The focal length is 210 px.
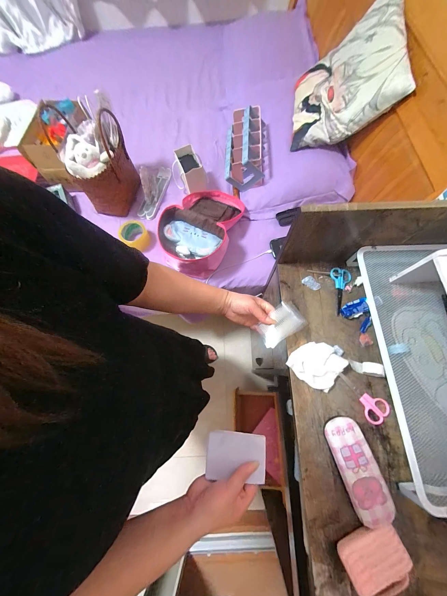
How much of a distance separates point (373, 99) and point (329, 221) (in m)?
0.547

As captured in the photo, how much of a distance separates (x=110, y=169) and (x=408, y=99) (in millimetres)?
911

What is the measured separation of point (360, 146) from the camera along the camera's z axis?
0.731 m

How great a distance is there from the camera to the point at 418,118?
54.4 centimetres

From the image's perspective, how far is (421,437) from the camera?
401 mm

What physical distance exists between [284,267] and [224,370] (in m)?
0.917

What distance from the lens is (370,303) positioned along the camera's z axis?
476mm

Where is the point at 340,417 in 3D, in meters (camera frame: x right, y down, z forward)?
(0.221, 0.226, 0.397)

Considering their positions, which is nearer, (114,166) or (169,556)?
(169,556)

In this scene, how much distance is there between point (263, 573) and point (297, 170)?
5.454ft

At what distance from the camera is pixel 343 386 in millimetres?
433

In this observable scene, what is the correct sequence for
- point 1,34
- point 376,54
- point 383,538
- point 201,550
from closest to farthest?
point 383,538, point 376,54, point 201,550, point 1,34

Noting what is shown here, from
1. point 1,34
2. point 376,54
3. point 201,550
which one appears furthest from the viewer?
point 1,34

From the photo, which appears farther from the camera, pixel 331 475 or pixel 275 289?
pixel 275 289

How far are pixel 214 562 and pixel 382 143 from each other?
65.83 inches

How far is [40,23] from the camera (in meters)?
1.321

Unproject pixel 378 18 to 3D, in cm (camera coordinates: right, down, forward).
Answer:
(42.2, -76.0, 57.2)

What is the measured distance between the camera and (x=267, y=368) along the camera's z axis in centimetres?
120.6

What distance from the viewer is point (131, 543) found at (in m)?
0.270

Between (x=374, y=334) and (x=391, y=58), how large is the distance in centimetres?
73.5

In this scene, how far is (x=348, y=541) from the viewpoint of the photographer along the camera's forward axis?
346 mm

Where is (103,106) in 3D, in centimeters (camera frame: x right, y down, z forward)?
(-37.3, -59.7, 65.4)

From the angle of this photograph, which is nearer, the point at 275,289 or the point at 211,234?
the point at 275,289
